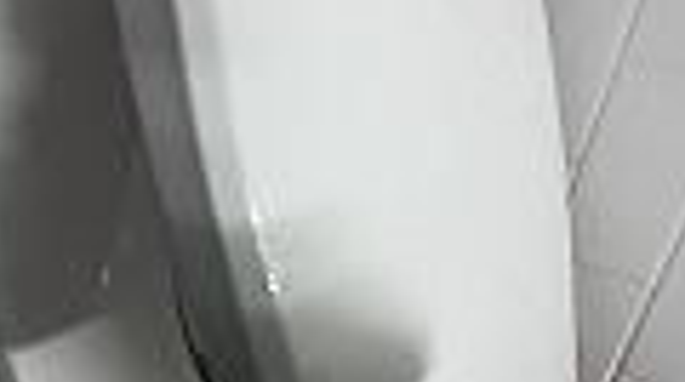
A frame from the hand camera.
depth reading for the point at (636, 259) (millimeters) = 408
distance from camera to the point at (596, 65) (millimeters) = 406
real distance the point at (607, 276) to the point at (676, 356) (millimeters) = 77
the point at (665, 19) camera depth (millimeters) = 382
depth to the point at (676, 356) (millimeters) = 404
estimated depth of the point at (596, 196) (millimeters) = 415
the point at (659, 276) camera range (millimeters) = 402
